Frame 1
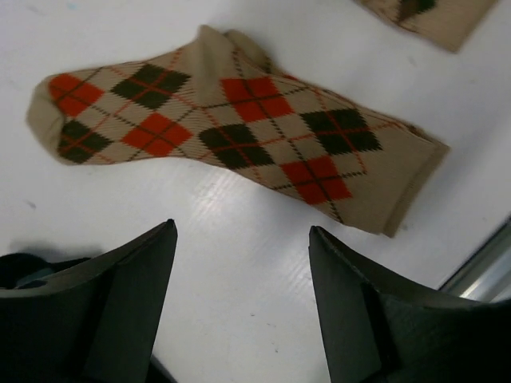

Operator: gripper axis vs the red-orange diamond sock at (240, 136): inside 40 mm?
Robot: yes
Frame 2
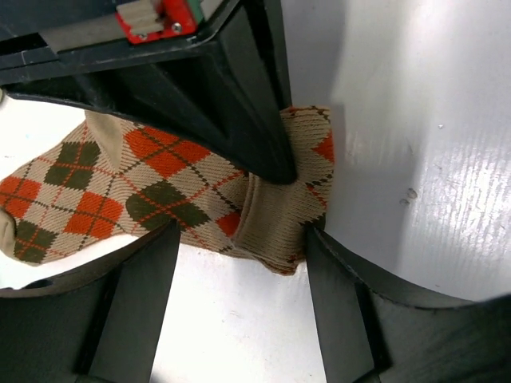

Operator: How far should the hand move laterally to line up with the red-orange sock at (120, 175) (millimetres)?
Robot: left: 76 mm
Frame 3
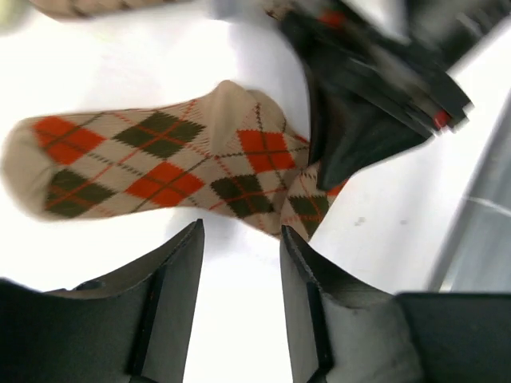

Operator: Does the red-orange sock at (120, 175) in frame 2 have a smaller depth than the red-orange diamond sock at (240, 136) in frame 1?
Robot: yes
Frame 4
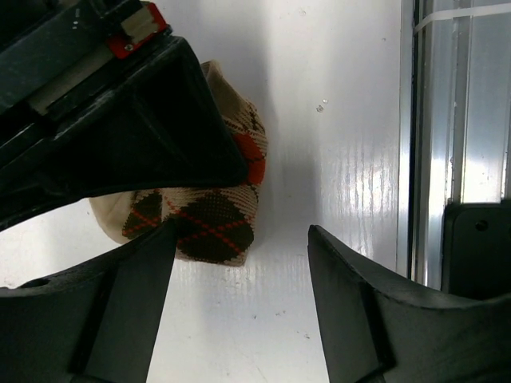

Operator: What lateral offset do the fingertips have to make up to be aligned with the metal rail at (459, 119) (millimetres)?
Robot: right: 119 mm
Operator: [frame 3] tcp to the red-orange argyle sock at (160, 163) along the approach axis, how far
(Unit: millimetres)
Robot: 79 mm
